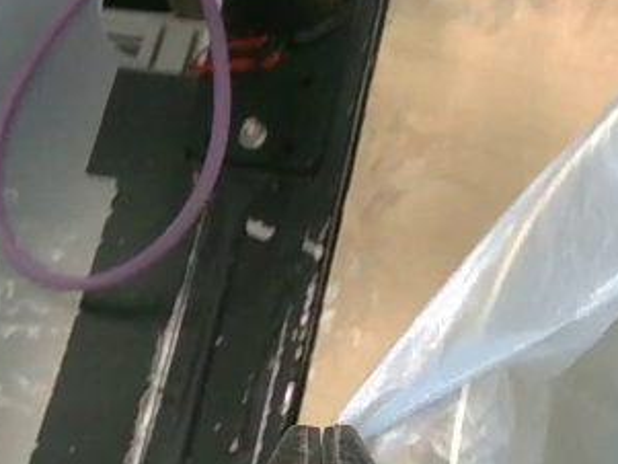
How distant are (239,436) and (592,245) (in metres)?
0.265

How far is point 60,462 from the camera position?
39.2 cm

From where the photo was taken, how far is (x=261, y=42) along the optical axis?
18.70 inches

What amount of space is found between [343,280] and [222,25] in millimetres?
145

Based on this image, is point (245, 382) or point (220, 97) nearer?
point (245, 382)

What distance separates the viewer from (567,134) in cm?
45.2

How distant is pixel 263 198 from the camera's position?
0.449 meters

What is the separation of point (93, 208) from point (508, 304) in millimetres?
329

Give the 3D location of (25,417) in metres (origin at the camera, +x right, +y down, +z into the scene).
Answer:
(-0.130, 0.085, 0.405)

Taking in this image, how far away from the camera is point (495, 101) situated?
18.33 inches

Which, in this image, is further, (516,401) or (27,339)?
(27,339)

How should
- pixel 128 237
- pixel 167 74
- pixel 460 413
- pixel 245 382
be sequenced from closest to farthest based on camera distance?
pixel 460 413
pixel 245 382
pixel 128 237
pixel 167 74

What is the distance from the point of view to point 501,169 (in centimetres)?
44.7

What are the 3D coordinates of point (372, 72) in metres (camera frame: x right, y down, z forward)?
(0.034, -0.082, 0.482)

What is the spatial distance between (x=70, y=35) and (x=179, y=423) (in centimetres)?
23.0

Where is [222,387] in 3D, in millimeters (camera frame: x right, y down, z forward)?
(-39, 71, 405)

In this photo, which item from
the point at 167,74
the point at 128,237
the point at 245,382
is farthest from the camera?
the point at 167,74

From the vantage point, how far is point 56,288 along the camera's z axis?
1.418ft

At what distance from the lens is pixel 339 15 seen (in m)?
0.483

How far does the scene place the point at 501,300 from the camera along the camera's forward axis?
0.157 m

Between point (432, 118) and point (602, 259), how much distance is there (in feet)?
1.033

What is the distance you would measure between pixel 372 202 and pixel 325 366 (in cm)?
8.8

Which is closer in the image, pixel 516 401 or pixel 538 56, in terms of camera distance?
pixel 516 401
